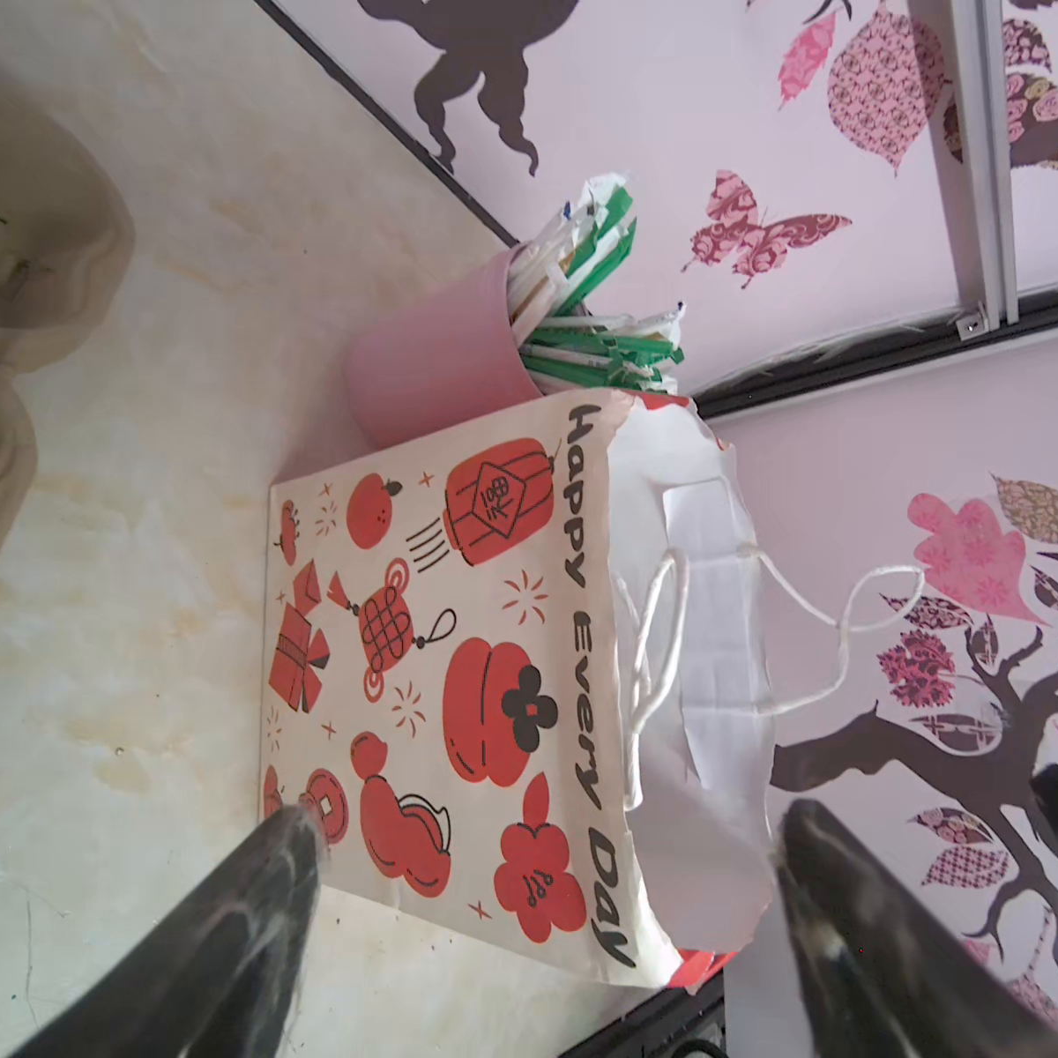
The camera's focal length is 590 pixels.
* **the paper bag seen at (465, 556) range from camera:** 26.5 cm
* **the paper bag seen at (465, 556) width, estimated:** 27.8 cm
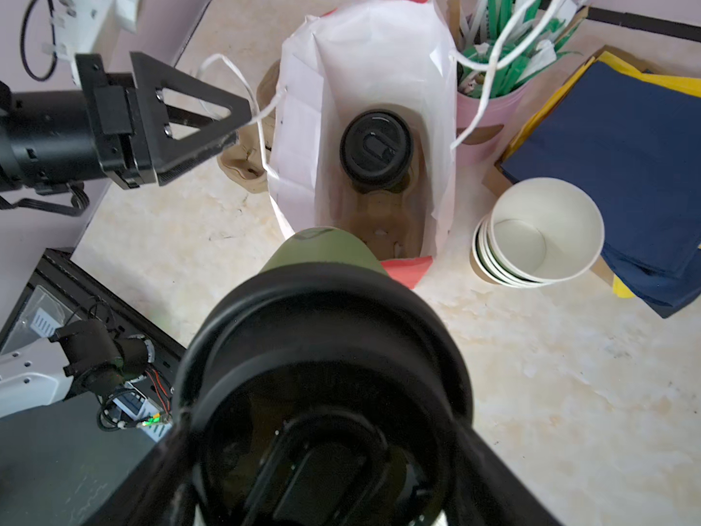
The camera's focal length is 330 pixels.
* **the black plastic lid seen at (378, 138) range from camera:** 38.0 cm
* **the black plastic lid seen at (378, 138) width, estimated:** 8.5 cm
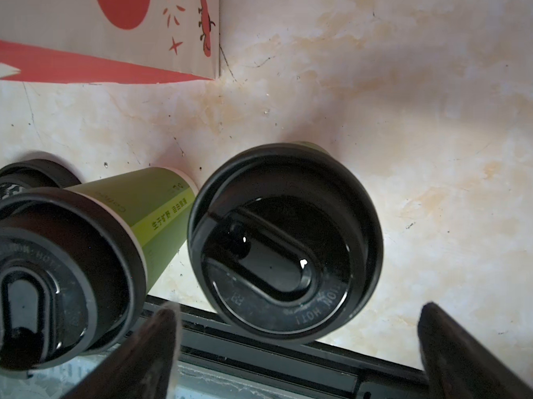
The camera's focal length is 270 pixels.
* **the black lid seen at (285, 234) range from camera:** 10.5 cm
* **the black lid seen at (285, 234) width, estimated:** 7.8 cm
